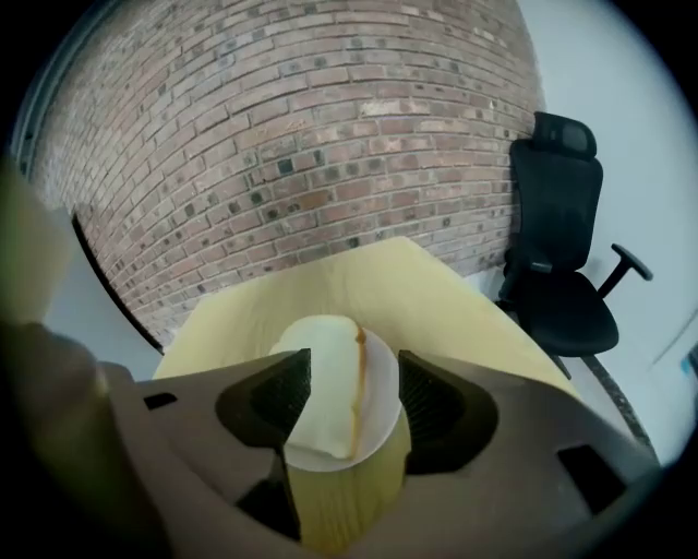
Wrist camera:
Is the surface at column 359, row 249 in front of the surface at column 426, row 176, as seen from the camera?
Yes

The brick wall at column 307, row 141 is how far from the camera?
Roughly 406 millimeters.

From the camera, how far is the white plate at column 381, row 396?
Depth: 131 millimeters.

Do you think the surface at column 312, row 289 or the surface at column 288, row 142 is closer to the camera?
Should be the surface at column 312, row 289.

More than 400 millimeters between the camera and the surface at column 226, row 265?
Yes

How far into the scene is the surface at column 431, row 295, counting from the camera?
Maybe 228 millimeters.

